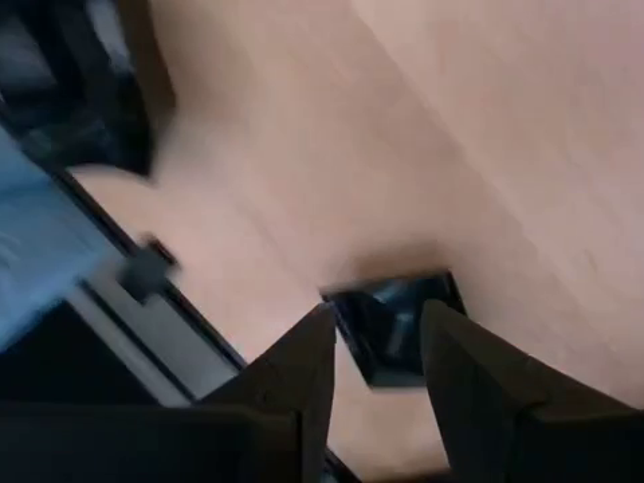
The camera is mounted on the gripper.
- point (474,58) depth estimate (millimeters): 142
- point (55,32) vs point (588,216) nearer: point (588,216)
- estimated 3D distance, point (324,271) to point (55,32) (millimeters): 150
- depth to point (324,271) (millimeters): 213
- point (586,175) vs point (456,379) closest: point (456,379)
